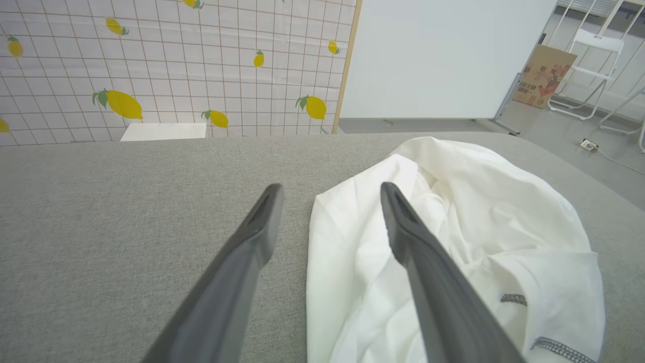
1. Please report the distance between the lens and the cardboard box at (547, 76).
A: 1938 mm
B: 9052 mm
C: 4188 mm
A
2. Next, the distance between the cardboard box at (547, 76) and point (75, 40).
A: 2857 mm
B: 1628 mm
A
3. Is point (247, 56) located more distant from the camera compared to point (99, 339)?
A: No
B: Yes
B
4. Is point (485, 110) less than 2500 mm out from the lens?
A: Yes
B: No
A
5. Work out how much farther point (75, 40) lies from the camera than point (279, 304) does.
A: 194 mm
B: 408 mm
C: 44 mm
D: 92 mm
B
